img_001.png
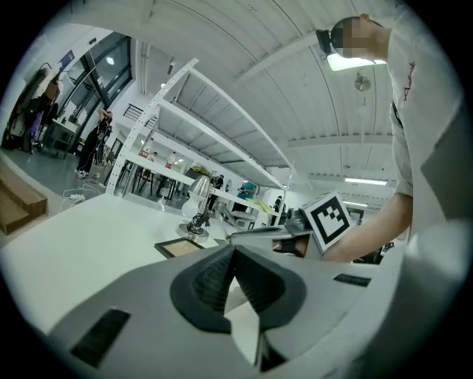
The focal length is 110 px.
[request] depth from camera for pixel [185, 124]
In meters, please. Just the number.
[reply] 0.80
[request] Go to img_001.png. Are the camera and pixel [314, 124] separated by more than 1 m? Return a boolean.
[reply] True
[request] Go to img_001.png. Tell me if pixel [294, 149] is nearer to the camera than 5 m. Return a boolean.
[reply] True
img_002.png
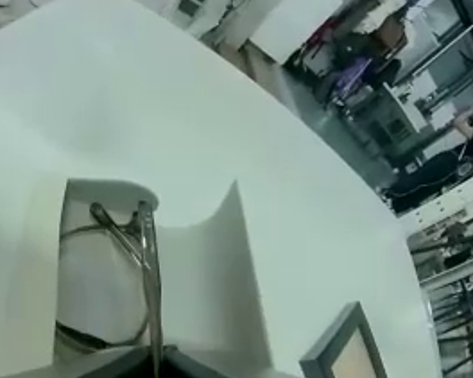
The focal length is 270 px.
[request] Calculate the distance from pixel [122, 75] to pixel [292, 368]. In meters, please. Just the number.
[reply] 0.26
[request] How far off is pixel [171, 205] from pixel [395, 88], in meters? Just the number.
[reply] 4.10
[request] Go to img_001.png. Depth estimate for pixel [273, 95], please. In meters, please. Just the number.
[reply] 1.54
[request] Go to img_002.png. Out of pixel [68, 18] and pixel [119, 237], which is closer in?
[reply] pixel [119, 237]
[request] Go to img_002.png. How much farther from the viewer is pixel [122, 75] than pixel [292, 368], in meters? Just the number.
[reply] 0.04
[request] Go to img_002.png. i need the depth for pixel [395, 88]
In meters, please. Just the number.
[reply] 3.41
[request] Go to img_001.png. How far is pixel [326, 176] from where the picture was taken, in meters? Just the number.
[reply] 3.29
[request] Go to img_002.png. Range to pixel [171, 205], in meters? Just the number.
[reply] 0.16
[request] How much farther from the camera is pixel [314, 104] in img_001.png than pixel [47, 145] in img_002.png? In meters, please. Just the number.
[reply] 1.24
